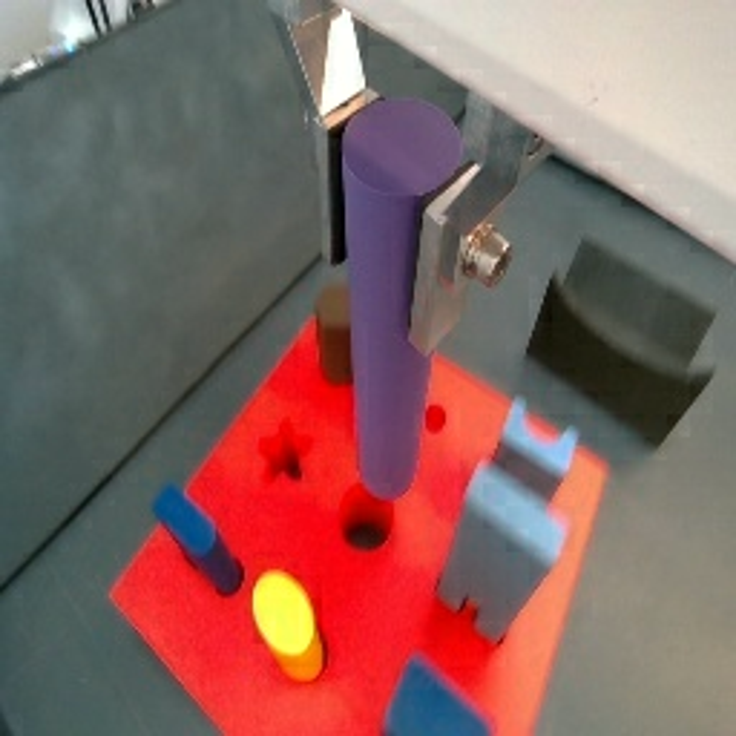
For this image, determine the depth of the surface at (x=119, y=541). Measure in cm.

33.3 cm

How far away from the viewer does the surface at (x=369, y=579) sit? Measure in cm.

27.1 cm

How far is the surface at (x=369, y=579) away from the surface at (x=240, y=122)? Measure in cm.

32.5 cm

